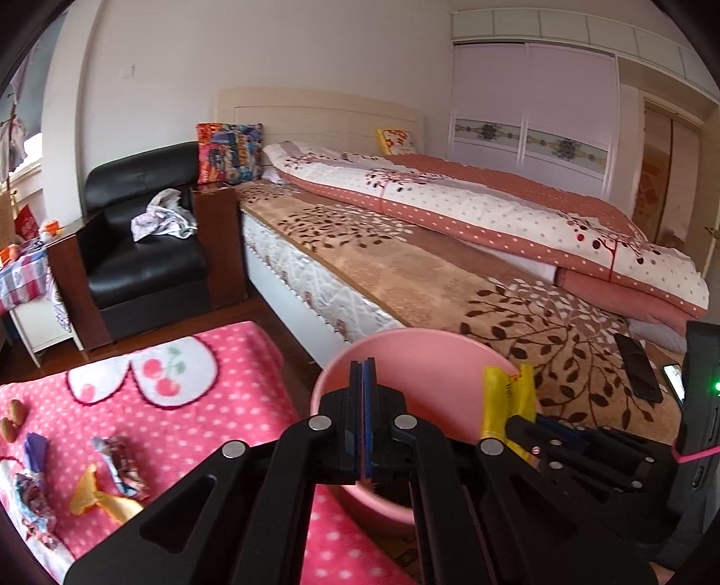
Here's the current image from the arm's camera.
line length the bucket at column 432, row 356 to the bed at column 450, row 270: 0.226 m.
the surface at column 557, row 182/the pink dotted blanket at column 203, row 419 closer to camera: The pink dotted blanket at column 203, row 419.
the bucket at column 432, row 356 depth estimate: 0.326 m.
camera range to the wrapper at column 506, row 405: 0.168 m.
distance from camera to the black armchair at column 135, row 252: 0.861 m.
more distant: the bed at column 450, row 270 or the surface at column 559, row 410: The bed at column 450, row 270.
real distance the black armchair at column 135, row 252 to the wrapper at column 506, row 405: 1.278 m.
